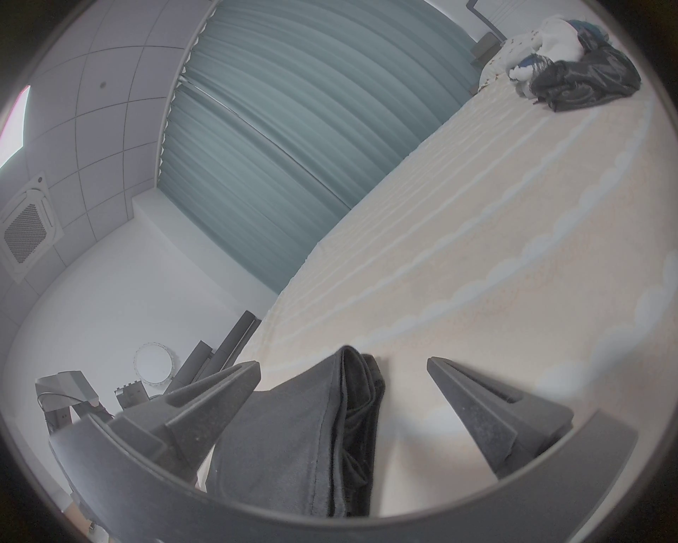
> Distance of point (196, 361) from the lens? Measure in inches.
It's 58.9 in away.
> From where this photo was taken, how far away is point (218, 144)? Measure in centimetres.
Around 139.8 cm.
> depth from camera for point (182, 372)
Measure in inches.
I'd estimate 52.9 in.
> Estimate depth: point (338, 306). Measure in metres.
About 0.281 m.
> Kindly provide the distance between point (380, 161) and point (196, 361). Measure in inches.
It comes to 100.8 in.
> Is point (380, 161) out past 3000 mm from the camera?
nope
